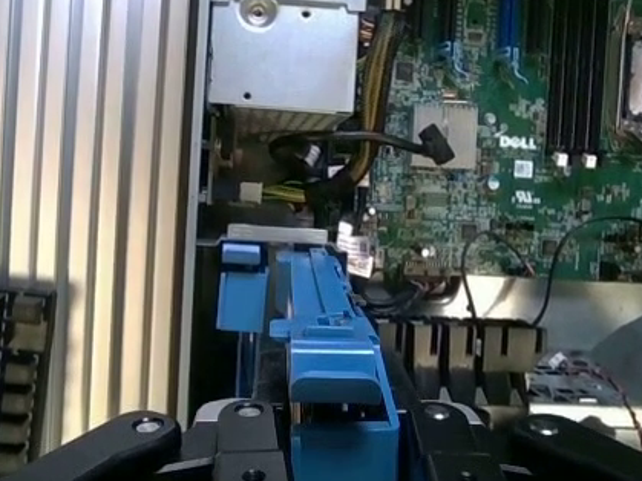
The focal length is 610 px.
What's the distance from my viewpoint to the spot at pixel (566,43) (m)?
Its depth is about 0.424 metres.
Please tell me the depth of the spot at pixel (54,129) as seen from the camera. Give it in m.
0.408 metres.
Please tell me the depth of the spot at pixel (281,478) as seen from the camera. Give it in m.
Looks like 0.087 metres.
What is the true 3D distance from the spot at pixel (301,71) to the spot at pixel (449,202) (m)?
Roughly 0.199 metres in a straight line.
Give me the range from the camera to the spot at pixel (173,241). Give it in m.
Close to 0.425 metres.
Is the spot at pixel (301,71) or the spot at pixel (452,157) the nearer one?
The spot at pixel (301,71), I think.
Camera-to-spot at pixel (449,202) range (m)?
The depth is 0.425 metres.
